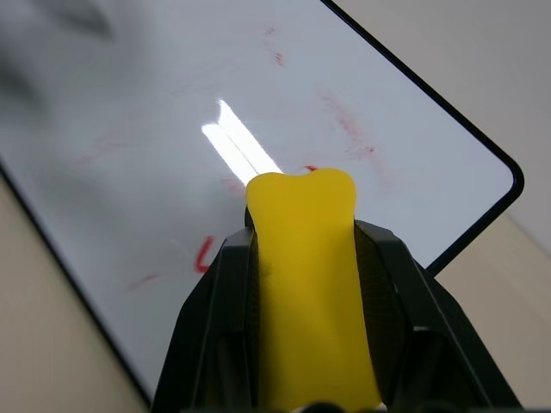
[INFO] the point at 293,391 distance from viewpoint: 0.076 metres
[INFO] farther of the point at 335,354 and the point at 332,171: The point at 332,171
[INFO] the point at 394,76 depth (from camera): 0.177 metres
[INFO] the point at 452,348 depth value: 0.058 metres
[INFO] the point at 355,254 camera depth: 0.092 metres
